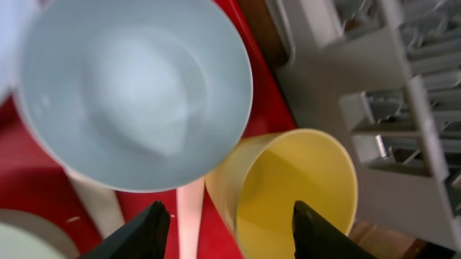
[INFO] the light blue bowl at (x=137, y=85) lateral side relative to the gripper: left
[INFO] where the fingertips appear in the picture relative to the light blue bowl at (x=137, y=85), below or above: below
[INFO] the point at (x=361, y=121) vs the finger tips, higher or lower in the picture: higher
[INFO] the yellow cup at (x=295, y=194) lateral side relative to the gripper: right
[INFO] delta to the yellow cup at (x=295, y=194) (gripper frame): right: 0.044 metres, down: 0.035 metres, forward: 0.050 metres
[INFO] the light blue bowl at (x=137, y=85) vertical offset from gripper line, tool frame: up: 0.029 metres
